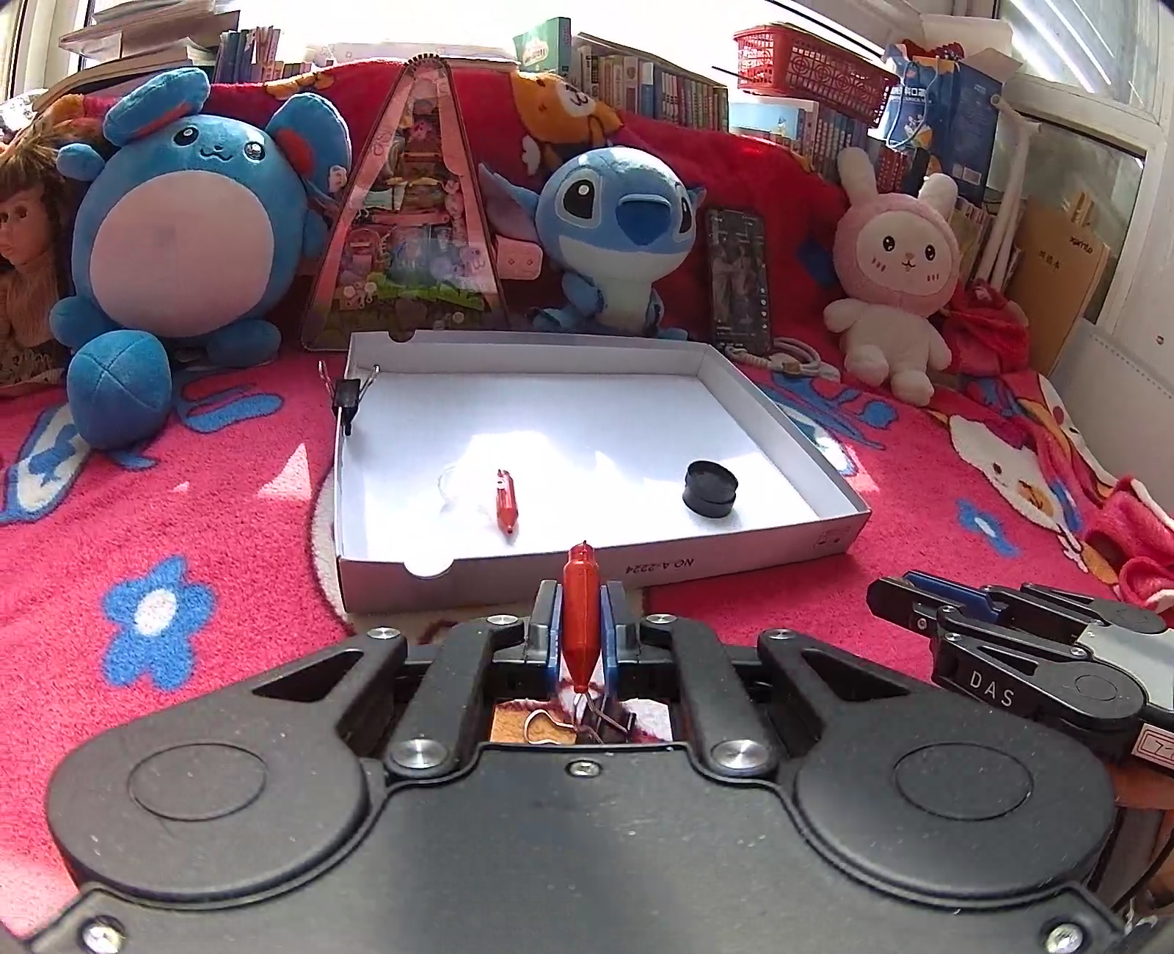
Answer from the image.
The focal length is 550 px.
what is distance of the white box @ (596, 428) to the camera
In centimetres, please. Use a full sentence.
The estimated depth of the white box @ (596, 428) from the camera is 37.9 centimetres.
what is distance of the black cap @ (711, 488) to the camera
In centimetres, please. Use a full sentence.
The estimated depth of the black cap @ (711, 488) from the camera is 32.2 centimetres.
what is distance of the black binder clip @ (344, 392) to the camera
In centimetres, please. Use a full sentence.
The estimated depth of the black binder clip @ (344, 392) from the camera is 29.5 centimetres.
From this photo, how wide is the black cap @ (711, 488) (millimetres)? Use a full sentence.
From the image, the width of the black cap @ (711, 488) is estimated at 32 millimetres.
